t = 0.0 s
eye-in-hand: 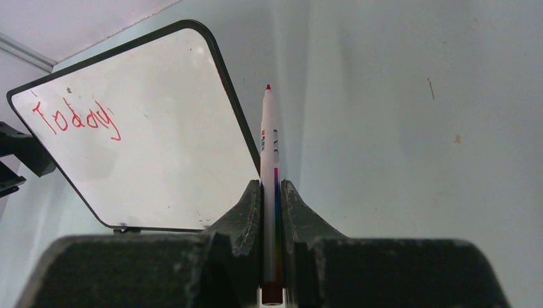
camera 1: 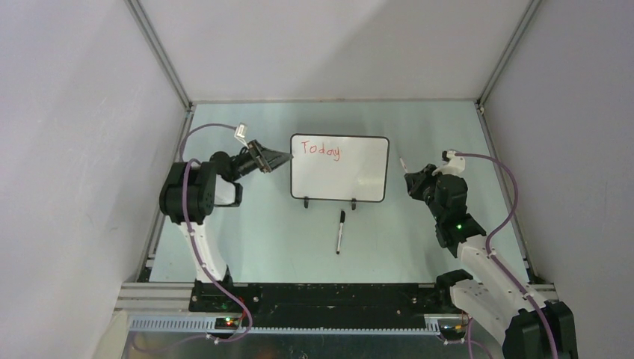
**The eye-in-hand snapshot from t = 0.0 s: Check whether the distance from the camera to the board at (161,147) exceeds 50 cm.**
Nope.

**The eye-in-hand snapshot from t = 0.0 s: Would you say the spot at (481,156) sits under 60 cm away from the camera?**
Yep.

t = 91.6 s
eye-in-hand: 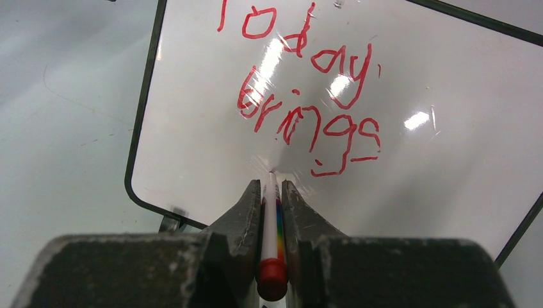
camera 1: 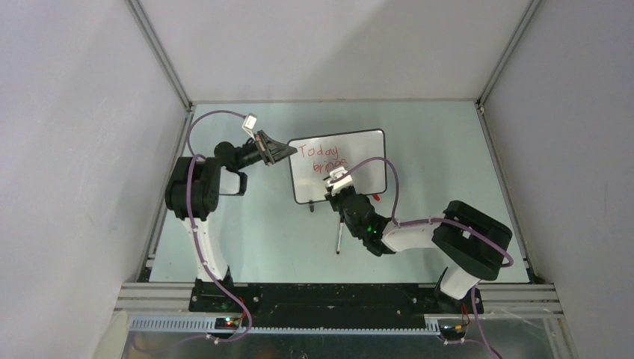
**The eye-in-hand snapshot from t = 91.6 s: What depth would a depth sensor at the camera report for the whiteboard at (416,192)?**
20.0 cm.

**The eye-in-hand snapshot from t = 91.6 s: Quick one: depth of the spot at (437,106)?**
18.3 cm.

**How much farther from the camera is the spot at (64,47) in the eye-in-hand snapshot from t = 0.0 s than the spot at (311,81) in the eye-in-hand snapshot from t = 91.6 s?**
51.0 cm.

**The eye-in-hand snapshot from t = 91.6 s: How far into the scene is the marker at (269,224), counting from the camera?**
9.7 cm.

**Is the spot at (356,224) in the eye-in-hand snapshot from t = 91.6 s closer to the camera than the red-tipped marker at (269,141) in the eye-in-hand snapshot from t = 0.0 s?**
Nope.

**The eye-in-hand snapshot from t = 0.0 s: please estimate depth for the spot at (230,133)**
24.5 cm.

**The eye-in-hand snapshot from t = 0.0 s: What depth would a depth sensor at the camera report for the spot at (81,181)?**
31.8 cm.

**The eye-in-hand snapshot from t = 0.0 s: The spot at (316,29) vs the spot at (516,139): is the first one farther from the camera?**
Yep.

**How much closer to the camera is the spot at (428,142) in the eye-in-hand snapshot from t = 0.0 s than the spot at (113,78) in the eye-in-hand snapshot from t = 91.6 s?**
5.8 cm.

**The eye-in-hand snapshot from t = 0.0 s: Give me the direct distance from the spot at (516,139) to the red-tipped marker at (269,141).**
22.1 cm.

